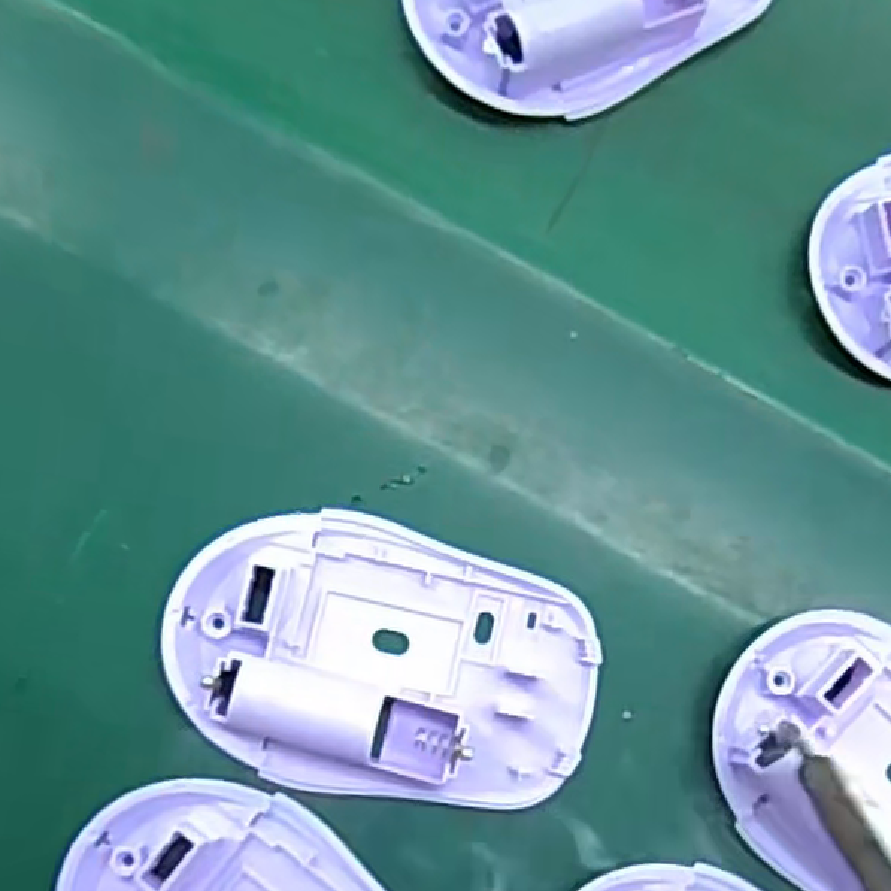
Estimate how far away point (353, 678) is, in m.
0.238
